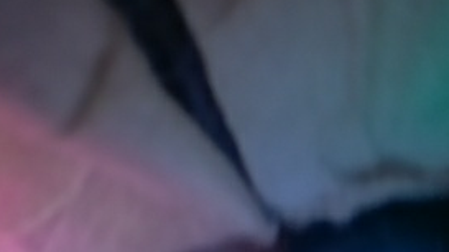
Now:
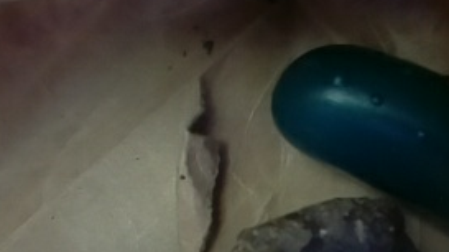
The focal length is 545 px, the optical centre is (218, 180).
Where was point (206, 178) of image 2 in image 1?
out of view
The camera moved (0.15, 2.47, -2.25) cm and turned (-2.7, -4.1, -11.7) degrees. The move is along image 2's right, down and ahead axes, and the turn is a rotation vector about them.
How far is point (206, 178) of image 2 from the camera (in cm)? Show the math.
Match in image 1: out of view, so can't triangulate
Depth by eye ≈ 10.1 cm
